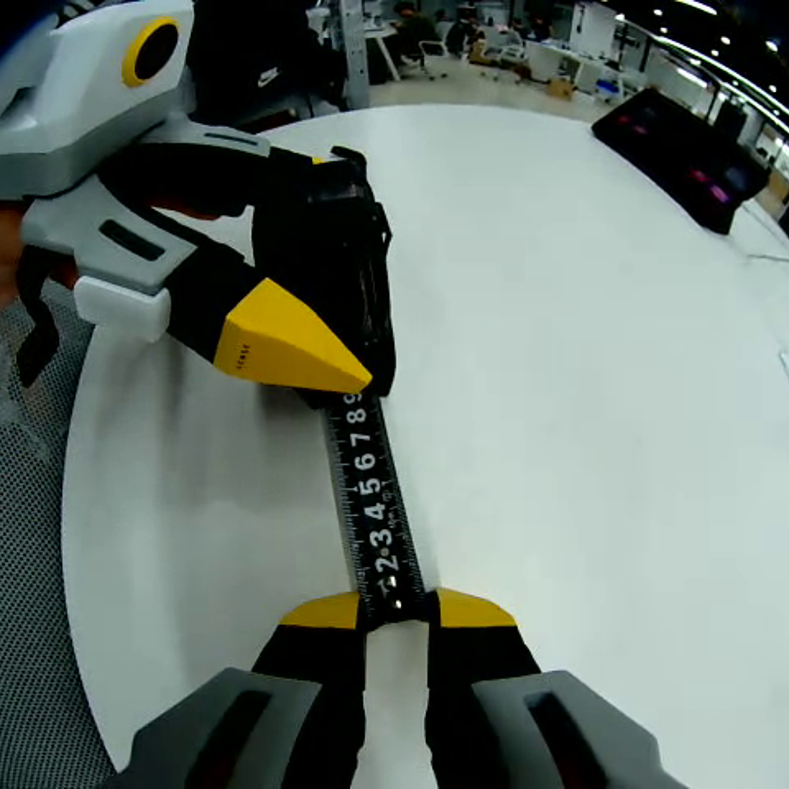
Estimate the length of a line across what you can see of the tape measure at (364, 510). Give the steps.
Physical size: about 2.1 cm
Edges: (341, 516), (402, 503)
Size in the image = sqrt((402 - 341)^2 + (516 - 503)^2) = 62 px
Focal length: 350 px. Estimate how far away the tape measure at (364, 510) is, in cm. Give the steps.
Distance from the camera = focal length * physical size / size in the image = 350 * 2.1 / 62 = 11.9 cm
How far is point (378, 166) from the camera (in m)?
0.24
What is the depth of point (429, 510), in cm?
13.6
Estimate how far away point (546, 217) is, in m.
0.21
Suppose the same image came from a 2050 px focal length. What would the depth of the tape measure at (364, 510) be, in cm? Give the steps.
Distance from the camera = focal length * physical size / size in the image = 2050 * 2.1 / 62 = 69.4 cm
